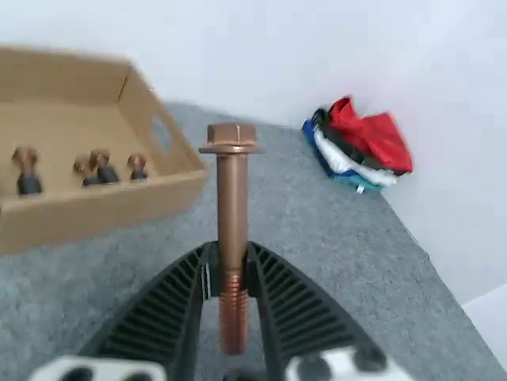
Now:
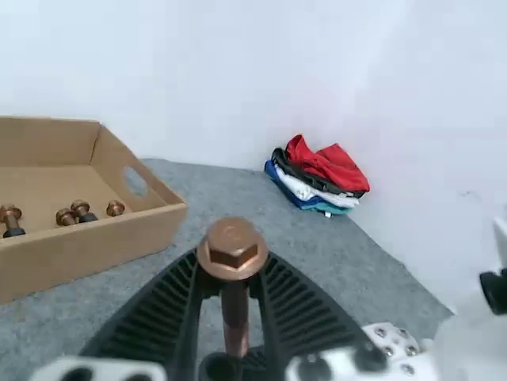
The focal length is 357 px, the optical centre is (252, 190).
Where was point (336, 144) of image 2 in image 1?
[386, 113]
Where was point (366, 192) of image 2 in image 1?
[407, 172]
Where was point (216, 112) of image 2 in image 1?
[260, 62]
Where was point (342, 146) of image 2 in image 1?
[393, 115]
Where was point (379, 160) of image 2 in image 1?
[429, 141]
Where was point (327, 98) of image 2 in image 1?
[388, 60]
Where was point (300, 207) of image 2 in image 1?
[332, 177]
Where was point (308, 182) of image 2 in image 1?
[347, 152]
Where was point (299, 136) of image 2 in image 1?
[347, 100]
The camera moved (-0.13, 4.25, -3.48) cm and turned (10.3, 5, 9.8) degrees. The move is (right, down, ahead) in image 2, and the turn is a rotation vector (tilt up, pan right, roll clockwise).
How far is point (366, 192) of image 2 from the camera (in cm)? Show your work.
Same point in image 1: (407, 172)
Lens distortion: small
Corrected for the turn = (407, 172) rotated by (-10.3, -5, -9.8) degrees = (372, 213)
Disparity in y = 213 - 192 = 21 px
Pixels from centre = 213 - 190 = 23 px
Depth = (focal length * move down - pixels from centre * move ahead) / disparity = (357 * 4.25 - 23 * (-3.48)) / 21 = (1517.25 - (-80.04)) / 21 = 1597.29 / 21 = 76.1 cm
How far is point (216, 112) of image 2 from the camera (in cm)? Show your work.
Same point in image 1: (260, 62)
Lens distortion: small
Corrected for the turn = (260, 62) rotated by (-10.3, -5, -9.8) degrees = (214, 133)
Disparity in y = 133 - 112 = 21 px
Pixels from centre = 133 - 190 = -57 px
Depth = (focal length * move down - pixels from centre * move ahead) / disparity = (357 * 4.25 - (-57) * (-3.48)) / 21 = (1517.25 - 198.36) / 21 = 1318.89 / 21 = 62.8 cm
